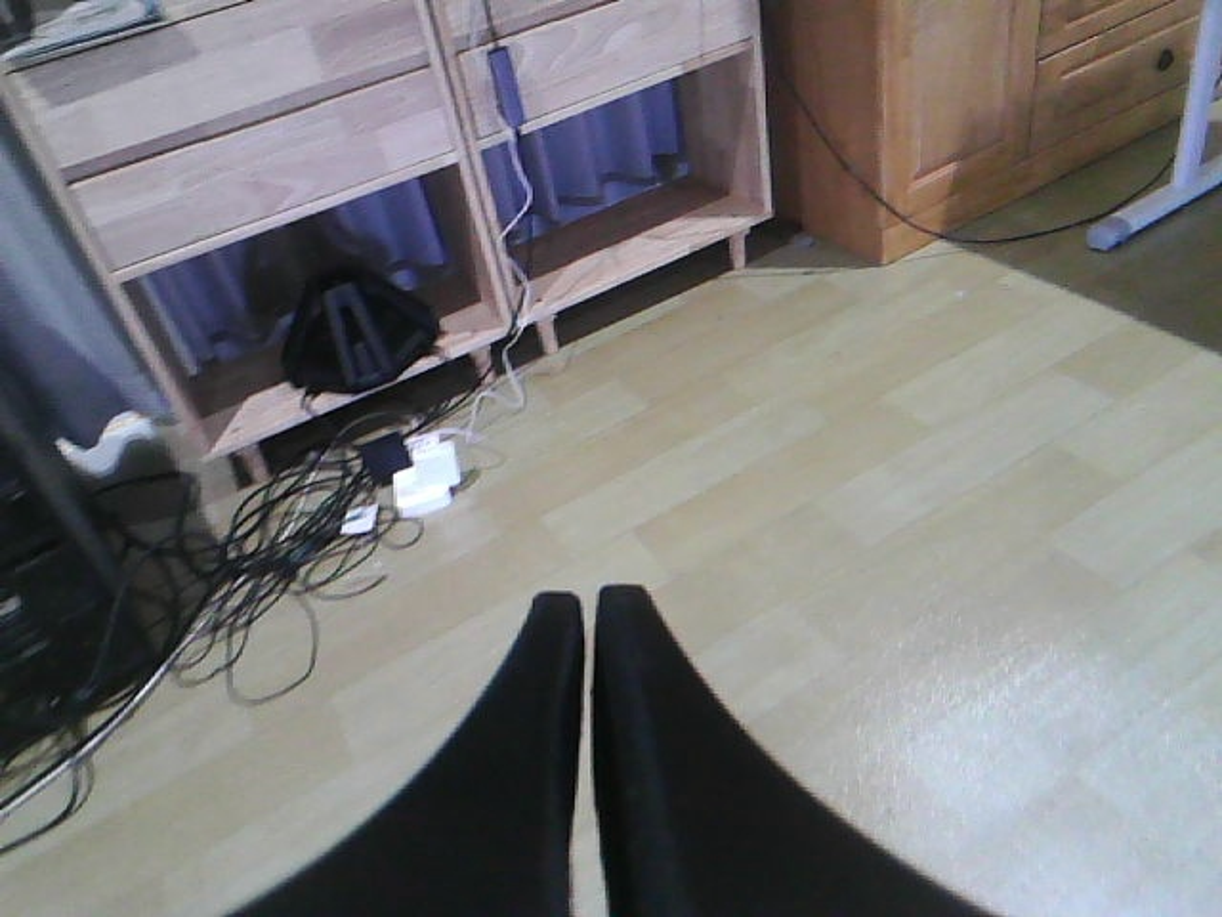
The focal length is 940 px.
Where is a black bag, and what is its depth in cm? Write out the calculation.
Pixel: (358, 329)
Opposite edges: (297, 310), (409, 366)
Size in pixels = sqrt((409 - 297)**2 + (366 - 310)**2) = 125 px
Physical size ~ 23.1 cm
Depth = focal length * physical size / size in pixels = 940 * 23.1 / 125 = 173.7 cm
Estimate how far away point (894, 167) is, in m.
1.820
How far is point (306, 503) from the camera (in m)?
1.648
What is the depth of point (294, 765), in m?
1.228
